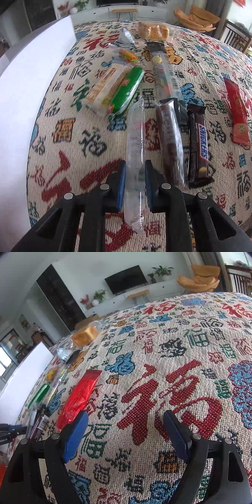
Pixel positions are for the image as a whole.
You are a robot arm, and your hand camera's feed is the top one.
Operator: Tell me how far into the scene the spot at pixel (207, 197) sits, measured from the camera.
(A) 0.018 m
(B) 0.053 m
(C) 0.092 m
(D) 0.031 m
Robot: (B)
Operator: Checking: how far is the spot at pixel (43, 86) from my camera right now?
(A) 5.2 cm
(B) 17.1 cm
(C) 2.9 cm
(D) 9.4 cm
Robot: (B)
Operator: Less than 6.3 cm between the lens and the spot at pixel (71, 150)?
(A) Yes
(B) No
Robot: (B)
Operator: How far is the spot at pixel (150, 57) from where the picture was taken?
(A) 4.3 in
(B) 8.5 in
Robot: (B)
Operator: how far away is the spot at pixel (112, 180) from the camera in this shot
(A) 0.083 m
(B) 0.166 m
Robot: (A)
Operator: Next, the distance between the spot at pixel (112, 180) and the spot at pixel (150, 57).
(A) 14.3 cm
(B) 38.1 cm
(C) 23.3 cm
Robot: (C)
